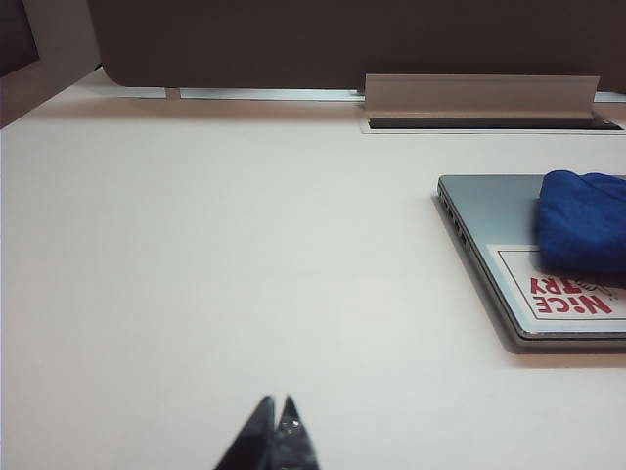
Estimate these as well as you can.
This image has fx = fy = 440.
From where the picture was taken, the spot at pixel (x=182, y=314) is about 322 mm away.
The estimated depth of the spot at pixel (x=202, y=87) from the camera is 735 mm.
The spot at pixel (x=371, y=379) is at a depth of 273 mm.
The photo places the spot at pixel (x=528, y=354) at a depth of 291 mm.
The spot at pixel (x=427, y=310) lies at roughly 325 mm from the camera.
